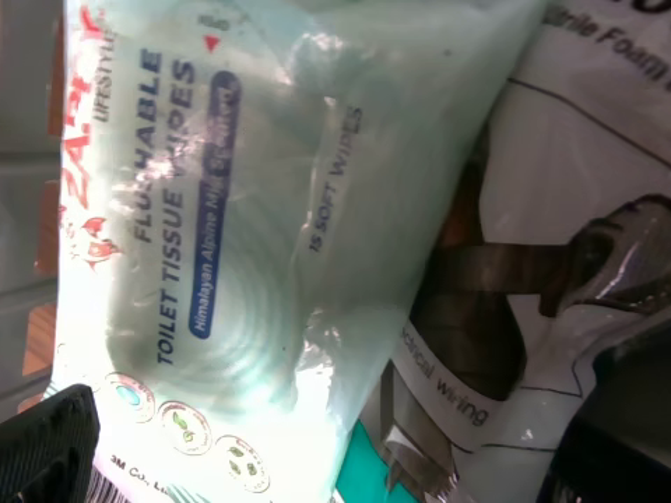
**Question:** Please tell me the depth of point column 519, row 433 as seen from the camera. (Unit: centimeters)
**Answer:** The camera is 8.3 centimeters from point column 519, row 433.

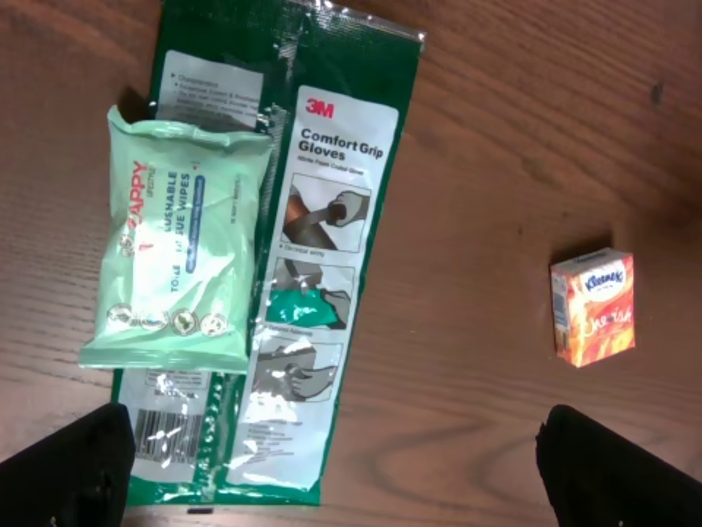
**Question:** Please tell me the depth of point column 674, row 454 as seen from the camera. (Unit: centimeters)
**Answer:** The camera is 44.0 centimeters from point column 674, row 454.

